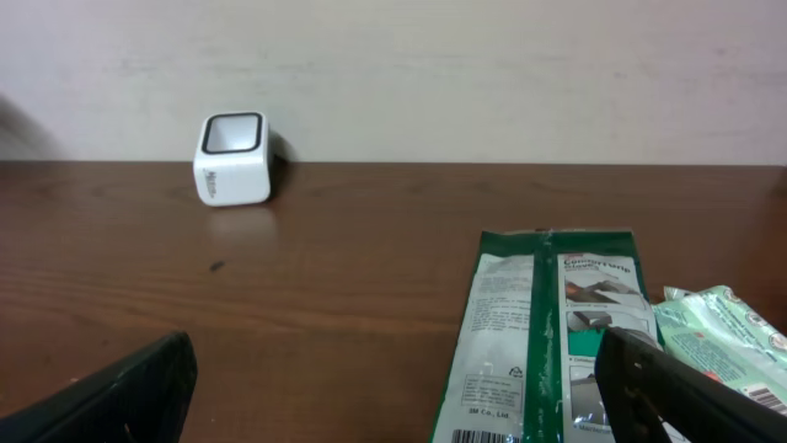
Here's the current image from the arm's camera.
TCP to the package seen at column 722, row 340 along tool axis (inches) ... 5.9
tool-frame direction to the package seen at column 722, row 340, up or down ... down
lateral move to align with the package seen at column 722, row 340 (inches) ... 9.3 to the right
